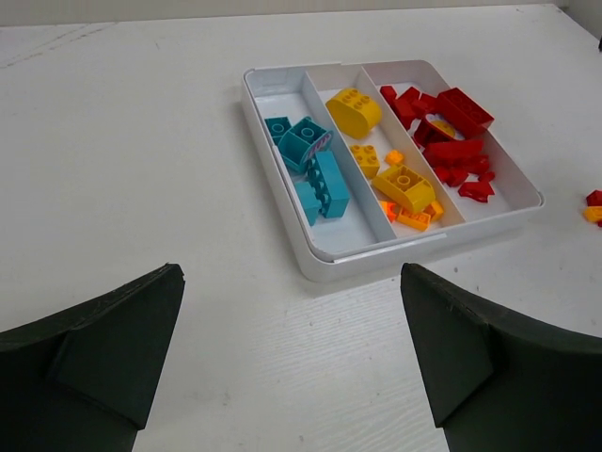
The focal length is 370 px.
distance between the point at x=396, y=87 and the tray seen at x=376, y=259:
30.3 centimetres
depth of the point at x=136, y=112:
42.8 centimetres
depth reading for the tray seen at x=376, y=259:
33.1 centimetres
the point at x=478, y=124 distance from the point at x=329, y=334:
28.8 centimetres
the point at x=478, y=124 minus the point at x=315, y=290 depth:
7.3 centimetres
